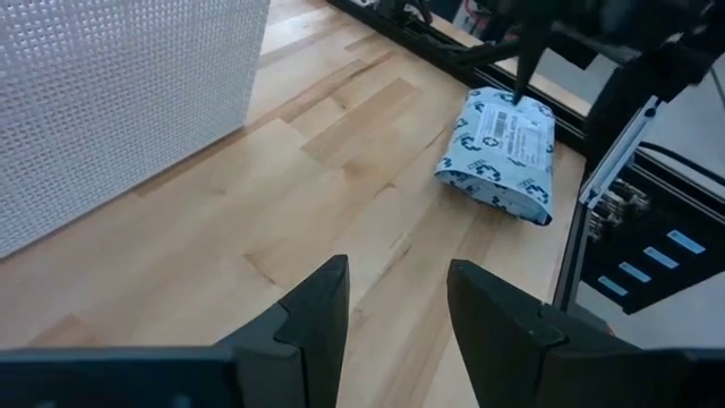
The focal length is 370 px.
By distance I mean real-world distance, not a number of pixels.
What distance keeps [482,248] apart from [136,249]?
28.9 cm

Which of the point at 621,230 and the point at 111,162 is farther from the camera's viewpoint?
the point at 621,230

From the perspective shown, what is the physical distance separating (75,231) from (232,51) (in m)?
0.169

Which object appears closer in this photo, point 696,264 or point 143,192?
point 143,192

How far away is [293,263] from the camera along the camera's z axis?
283mm

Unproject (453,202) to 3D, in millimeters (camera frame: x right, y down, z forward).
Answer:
(91, -5, 380)

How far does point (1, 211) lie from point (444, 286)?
30.0 cm

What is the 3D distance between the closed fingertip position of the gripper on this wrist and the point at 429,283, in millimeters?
209

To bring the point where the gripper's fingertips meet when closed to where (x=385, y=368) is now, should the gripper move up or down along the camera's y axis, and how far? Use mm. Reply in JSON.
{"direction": "down", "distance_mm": 93}

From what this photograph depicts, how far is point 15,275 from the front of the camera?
22.1cm

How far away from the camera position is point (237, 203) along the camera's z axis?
30.1 cm

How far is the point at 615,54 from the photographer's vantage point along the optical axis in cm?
34.7

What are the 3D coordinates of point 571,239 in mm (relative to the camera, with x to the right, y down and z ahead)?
(227, 36, 402)

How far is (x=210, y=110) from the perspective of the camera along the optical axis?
0.979ft

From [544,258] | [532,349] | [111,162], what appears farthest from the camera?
[544,258]

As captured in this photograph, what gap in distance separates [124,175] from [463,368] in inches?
11.29

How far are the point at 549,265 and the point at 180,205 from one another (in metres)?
0.344

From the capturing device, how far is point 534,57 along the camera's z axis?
0.350 metres

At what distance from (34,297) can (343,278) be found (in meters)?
0.232

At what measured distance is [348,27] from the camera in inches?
21.46

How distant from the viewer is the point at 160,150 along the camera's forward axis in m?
0.278

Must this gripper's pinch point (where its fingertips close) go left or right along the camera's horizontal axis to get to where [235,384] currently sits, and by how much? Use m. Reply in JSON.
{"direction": "left", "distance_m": 0.023}

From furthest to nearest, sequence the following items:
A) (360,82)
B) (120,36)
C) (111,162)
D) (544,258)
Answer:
1. (360,82)
2. (544,258)
3. (111,162)
4. (120,36)

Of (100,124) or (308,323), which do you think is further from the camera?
(100,124)

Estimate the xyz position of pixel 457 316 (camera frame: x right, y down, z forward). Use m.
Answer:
(0.024, 0.029, 0.096)

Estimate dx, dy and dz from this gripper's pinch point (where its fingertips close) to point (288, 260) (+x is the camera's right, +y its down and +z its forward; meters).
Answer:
(-0.070, 0.022, 0.174)

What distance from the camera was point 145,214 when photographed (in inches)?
10.63
